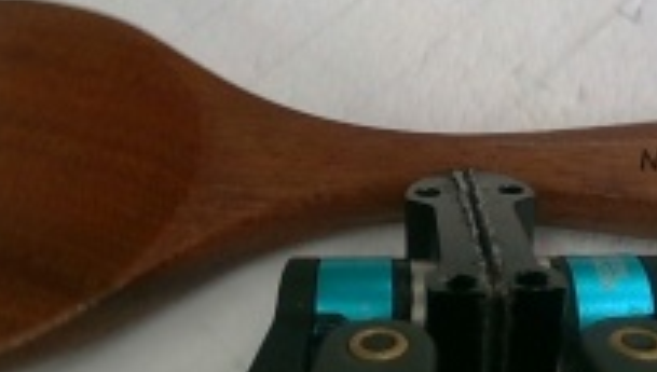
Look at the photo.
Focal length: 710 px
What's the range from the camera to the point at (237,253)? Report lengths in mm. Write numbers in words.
one hundred one millimetres

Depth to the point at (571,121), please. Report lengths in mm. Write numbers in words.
one hundred eighteen millimetres

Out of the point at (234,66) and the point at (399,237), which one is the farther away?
the point at (234,66)

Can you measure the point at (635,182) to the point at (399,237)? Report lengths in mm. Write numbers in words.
thirty-four millimetres

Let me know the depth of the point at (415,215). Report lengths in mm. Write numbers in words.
ninety millimetres

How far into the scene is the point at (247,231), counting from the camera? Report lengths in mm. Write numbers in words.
ninety-nine millimetres

